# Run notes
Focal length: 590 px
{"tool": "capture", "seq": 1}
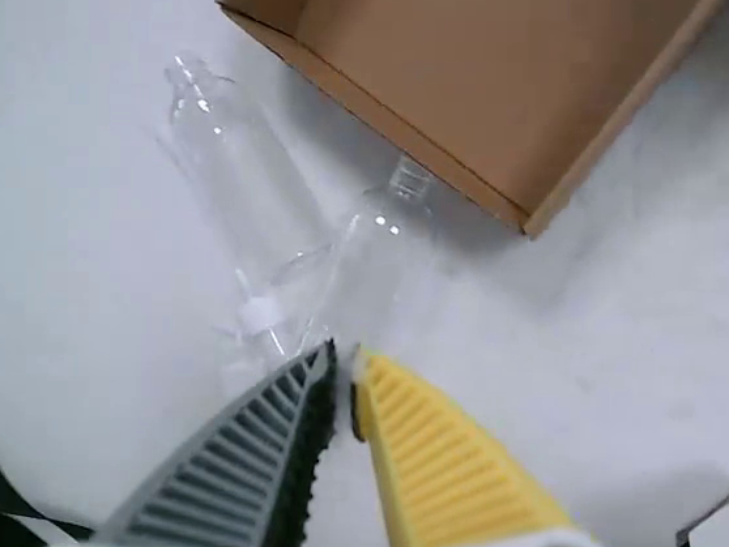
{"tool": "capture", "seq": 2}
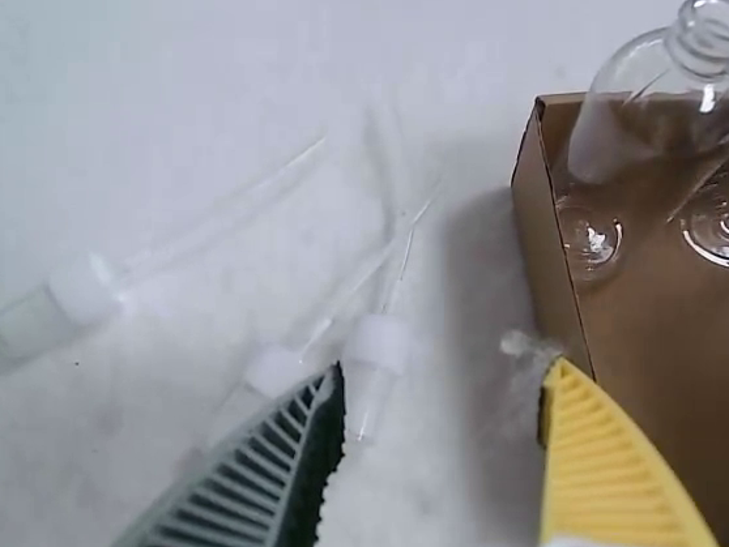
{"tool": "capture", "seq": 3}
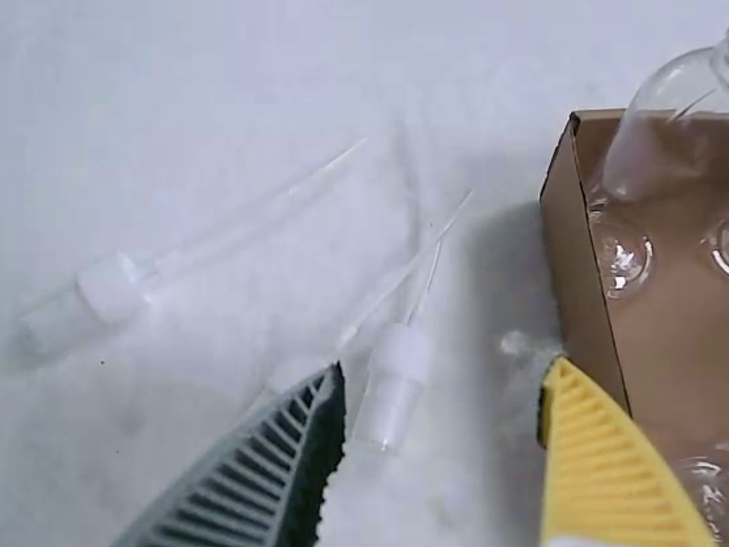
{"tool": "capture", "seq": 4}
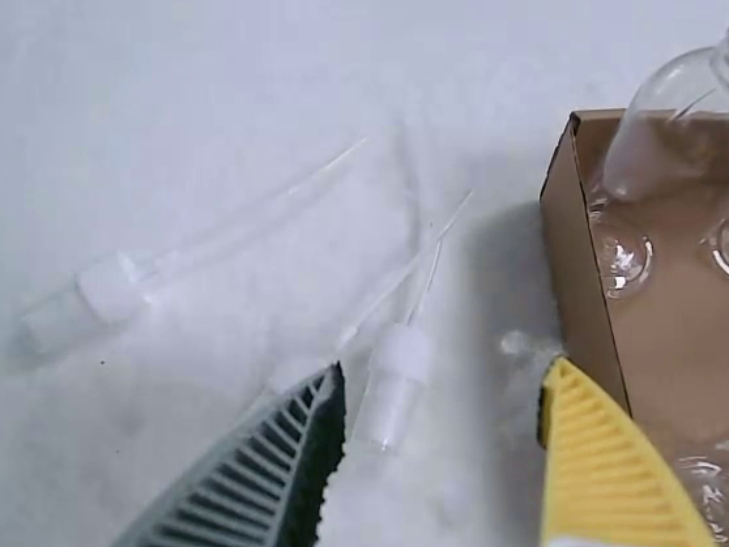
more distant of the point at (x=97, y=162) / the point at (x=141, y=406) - the point at (x=97, y=162)
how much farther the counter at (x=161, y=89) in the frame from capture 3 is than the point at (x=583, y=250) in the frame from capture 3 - 8 cm
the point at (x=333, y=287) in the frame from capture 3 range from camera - 22 cm
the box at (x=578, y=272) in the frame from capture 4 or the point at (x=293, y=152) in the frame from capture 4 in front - the box at (x=578, y=272) in the frame from capture 4
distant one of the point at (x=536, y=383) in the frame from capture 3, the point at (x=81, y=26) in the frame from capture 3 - the point at (x=81, y=26) in the frame from capture 3
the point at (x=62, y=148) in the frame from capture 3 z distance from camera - 26 cm
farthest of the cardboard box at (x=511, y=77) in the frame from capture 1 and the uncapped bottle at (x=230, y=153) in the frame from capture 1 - the uncapped bottle
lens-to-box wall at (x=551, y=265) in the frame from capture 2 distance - 19 cm
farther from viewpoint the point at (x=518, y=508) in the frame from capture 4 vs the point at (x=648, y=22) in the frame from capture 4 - the point at (x=648, y=22) in the frame from capture 4
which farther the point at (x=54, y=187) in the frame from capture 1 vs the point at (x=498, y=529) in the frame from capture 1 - the point at (x=54, y=187) in the frame from capture 1
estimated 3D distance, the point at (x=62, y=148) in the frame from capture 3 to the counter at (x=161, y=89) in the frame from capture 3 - 5 cm
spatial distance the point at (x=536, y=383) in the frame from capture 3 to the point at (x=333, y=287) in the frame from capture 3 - 8 cm
